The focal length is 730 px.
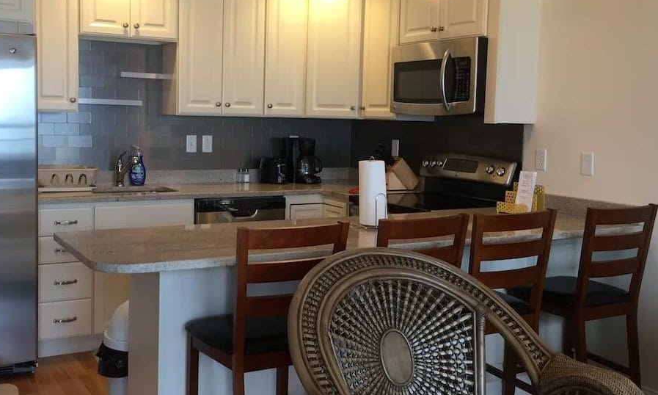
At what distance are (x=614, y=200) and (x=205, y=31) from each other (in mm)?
2546

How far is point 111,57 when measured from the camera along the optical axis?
4489 millimetres

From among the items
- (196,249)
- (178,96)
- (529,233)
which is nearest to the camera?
(196,249)

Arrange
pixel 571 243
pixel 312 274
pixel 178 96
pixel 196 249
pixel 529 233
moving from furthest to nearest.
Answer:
pixel 178 96, pixel 571 243, pixel 529 233, pixel 196 249, pixel 312 274

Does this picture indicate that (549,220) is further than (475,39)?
No

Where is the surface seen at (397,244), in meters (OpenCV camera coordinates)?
(0.25, 0.17, 2.66)

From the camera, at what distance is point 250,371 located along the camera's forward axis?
2.45 meters

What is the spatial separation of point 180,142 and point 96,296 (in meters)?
1.25

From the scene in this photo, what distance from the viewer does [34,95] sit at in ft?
11.6

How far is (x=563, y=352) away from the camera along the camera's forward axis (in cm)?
340

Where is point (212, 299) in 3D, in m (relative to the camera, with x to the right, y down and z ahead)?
(-0.41, 0.36, 2.56)

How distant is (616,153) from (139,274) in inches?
91.1

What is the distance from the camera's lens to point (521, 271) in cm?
281

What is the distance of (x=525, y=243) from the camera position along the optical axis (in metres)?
2.80

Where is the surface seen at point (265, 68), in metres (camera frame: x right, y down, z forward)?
(-0.42, -0.84, 4.71)

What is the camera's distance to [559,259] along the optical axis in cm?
356

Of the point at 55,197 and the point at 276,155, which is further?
the point at 276,155

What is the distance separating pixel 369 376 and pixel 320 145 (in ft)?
11.6

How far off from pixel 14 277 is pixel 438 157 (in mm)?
2544

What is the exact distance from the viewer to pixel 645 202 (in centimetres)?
344

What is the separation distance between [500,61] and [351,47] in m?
1.30

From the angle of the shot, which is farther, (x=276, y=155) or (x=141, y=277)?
(x=276, y=155)

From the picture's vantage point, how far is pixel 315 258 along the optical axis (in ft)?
7.83
